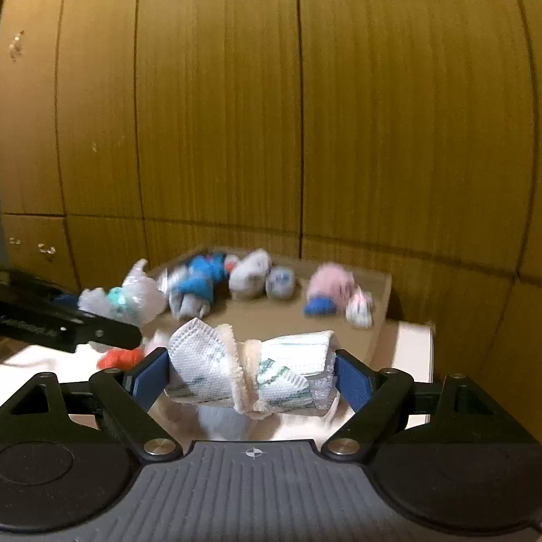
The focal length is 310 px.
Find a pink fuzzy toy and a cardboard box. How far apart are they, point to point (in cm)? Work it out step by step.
Pink fuzzy toy: pixel (332, 283), depth ≈ 38.5 cm
Cardboard box: pixel (262, 319), depth ≈ 40.3 cm
Gap across the image ≈ 9.9 cm
Depth gap = 40.3 − 38.5 = 1.8 cm
Distance = √(gap across the image² + depth gap²) = √(9.9² + 1.8²) = 10.1 cm
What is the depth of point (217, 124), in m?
0.44
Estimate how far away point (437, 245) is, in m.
0.36
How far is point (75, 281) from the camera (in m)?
0.83
